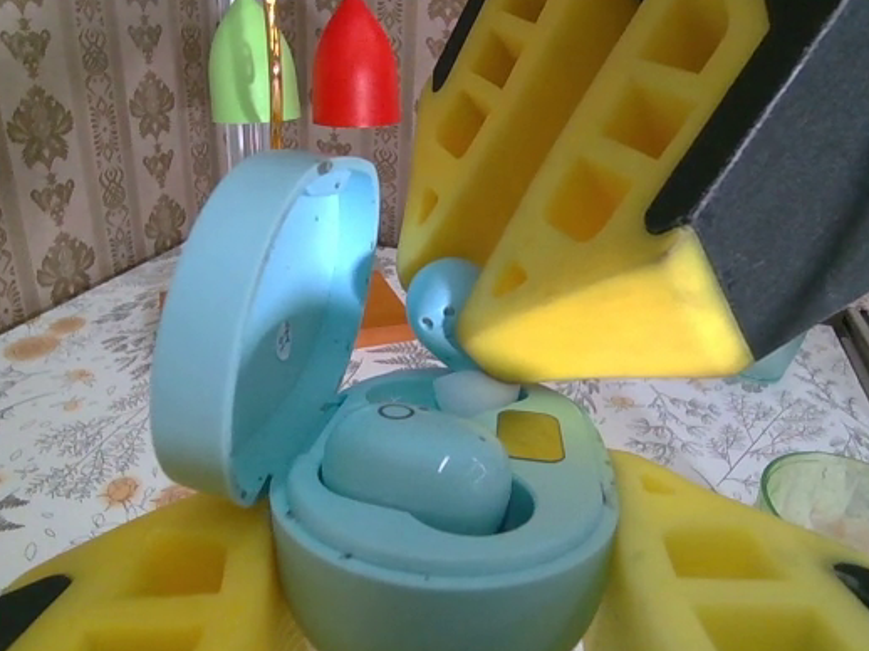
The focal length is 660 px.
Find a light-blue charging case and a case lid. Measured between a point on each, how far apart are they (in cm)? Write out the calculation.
Light-blue charging case: at (227, 294), depth ≈ 6.5 cm
Case lid: at (291, 316), depth ≈ 8.5 cm
Difference across the image ≈ 0.4 cm
Depth difference = 8.5 - 6.5 = 2.0 cm
Distance = sqrt(difference across the image^2 + depth difference^2) = sqrt(0.4^2 + 2.0^2) = 2.0 cm
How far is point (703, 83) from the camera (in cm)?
7.3
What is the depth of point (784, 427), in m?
0.490
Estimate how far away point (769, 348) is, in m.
0.091
